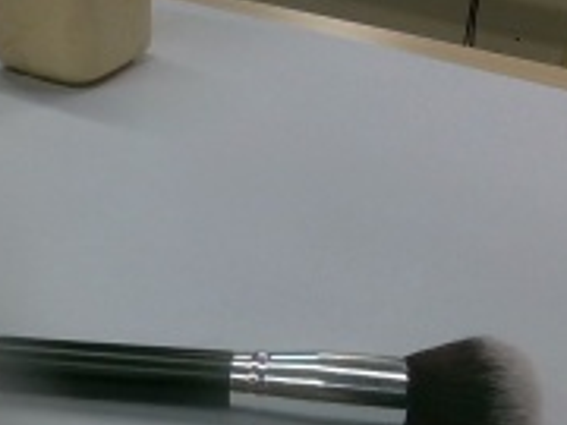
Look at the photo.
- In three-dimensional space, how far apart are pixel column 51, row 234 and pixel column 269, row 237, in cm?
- 9.0 centimetres.
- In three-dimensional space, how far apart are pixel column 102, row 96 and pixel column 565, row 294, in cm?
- 26.5 centimetres.
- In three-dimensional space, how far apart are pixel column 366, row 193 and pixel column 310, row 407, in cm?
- 13.3 centimetres.
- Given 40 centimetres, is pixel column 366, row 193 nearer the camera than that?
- Yes.
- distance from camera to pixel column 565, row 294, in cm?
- 26.5 centimetres.
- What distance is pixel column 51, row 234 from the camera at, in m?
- 0.275 metres.
